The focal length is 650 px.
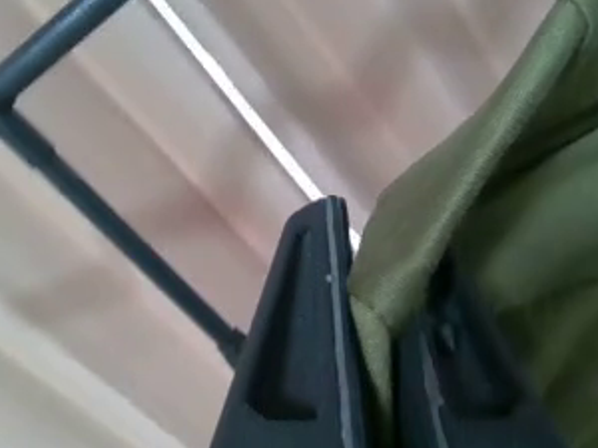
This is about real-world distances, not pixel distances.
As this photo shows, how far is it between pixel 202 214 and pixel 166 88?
0.16 meters

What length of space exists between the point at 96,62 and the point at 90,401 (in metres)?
0.47

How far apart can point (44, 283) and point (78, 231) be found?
3.47 inches

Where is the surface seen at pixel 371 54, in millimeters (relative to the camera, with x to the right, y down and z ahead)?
(84, -196, 761)

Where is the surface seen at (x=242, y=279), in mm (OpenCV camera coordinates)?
(-79, 77, 892)

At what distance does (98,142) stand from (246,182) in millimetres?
184

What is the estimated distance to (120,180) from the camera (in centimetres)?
80.9

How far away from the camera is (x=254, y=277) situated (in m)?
0.89

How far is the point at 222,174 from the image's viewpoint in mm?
822

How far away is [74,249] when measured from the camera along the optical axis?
0.82m

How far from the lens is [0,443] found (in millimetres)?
914

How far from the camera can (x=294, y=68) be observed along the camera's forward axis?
76.7 centimetres

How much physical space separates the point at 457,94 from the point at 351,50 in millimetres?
141

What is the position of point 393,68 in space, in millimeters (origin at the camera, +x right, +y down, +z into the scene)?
(110, -182, 771)

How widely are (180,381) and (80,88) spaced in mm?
430

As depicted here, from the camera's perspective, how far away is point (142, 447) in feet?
3.17

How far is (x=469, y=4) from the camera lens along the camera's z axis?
741 millimetres

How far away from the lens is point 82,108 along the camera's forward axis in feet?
2.53
